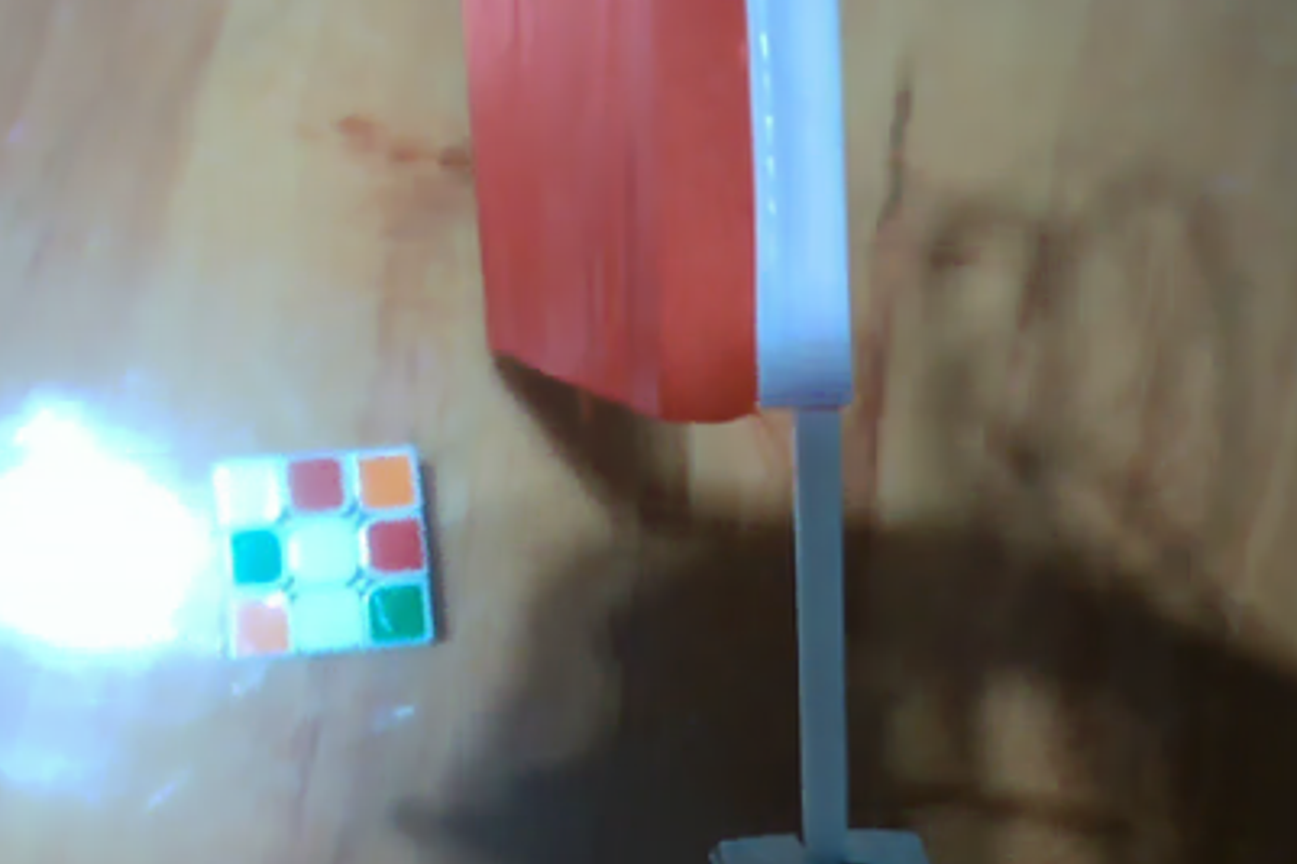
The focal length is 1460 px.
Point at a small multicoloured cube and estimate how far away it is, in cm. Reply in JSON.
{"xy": [321, 512], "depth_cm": 39.3}
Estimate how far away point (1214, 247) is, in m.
0.51
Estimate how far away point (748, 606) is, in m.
0.47
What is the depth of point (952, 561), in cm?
48.9
